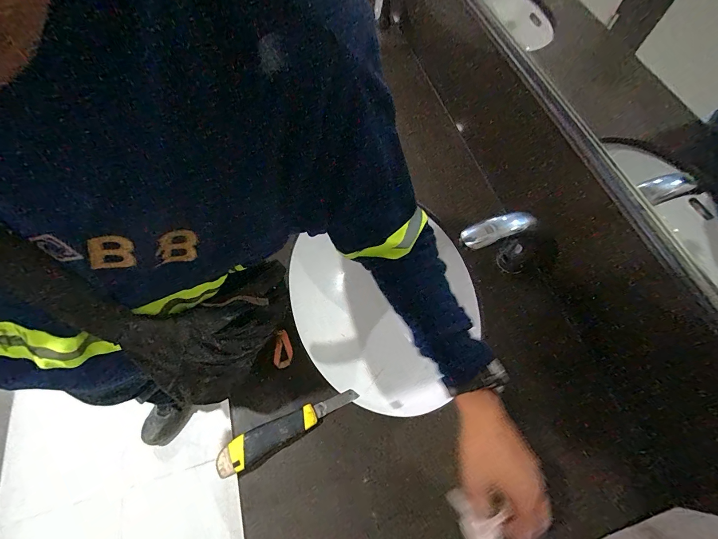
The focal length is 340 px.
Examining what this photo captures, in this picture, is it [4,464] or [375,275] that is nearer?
[375,275]

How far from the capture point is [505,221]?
0.50 meters

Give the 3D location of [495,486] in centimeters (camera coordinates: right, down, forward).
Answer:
(14.5, 23.1, 35.7)

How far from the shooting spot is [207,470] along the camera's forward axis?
1.18 m

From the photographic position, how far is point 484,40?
640mm

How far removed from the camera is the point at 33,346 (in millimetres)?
264

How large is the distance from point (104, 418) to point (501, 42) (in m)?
1.61

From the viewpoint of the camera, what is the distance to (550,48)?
992 mm

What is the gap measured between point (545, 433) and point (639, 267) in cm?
33.7

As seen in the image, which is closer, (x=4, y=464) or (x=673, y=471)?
(x=673, y=471)

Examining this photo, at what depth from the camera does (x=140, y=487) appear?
111.5 centimetres

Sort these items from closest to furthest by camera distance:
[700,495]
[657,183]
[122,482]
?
[700,495] < [657,183] < [122,482]

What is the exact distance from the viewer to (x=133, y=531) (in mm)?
1060

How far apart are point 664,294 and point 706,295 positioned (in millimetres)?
48

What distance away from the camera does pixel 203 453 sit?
46.26 inches

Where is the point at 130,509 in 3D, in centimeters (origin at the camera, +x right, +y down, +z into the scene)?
(-74.5, 77.9, 109.2)

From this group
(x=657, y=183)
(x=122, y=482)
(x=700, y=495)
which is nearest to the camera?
(x=700, y=495)

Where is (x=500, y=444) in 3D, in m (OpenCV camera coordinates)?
(0.153, 0.190, 0.363)

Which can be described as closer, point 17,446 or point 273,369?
point 273,369

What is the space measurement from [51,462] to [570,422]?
171.9cm

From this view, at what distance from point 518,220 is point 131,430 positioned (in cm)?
137.6

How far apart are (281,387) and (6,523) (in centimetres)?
139.8

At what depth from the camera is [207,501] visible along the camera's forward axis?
1.13m
